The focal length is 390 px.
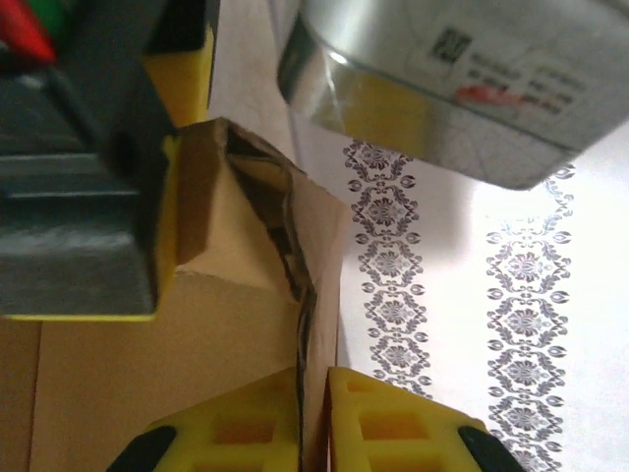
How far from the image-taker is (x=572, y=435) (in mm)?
398

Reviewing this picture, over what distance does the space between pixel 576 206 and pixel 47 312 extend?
376mm

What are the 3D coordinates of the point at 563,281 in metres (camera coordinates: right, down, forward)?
(0.228, 0.038, 0.351)

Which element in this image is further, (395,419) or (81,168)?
(395,419)

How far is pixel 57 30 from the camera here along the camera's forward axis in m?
0.036

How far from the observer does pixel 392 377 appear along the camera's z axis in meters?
0.473

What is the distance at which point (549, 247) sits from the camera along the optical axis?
0.347 meters

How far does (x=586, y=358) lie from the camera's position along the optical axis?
36.6 cm

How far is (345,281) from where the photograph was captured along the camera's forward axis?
45.0cm

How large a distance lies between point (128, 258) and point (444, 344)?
1.399 ft

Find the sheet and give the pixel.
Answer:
(147,374)

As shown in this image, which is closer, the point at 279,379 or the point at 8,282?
the point at 8,282

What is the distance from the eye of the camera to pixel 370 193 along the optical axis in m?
0.402

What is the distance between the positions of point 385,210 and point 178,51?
0.333 meters

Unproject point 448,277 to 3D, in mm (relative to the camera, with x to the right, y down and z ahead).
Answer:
(138, 39, 399)

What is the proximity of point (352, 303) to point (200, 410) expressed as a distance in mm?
396

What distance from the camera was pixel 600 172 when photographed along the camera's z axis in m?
0.310

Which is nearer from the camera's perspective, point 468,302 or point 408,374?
point 468,302
